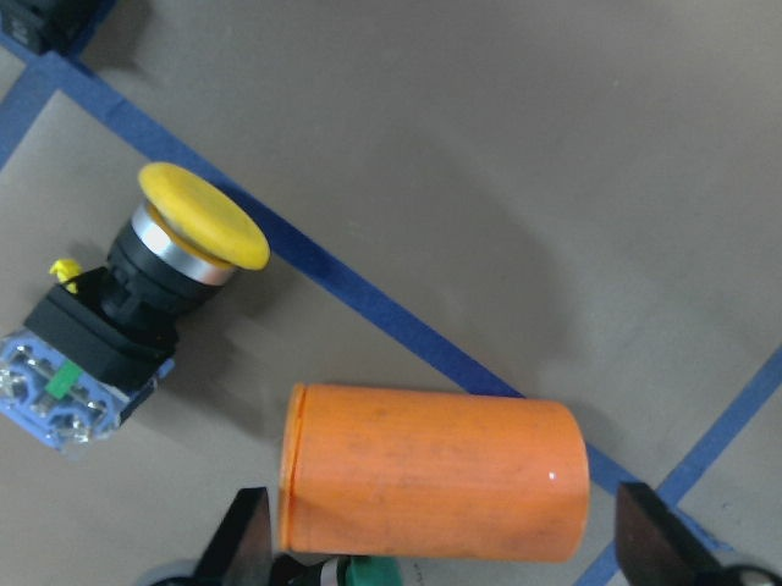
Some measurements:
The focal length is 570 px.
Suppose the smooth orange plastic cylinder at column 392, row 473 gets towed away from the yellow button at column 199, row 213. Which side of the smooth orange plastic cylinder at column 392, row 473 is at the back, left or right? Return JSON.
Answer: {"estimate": "left"}
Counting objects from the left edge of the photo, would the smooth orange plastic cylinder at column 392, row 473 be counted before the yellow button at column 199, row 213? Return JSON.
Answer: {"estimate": "no"}
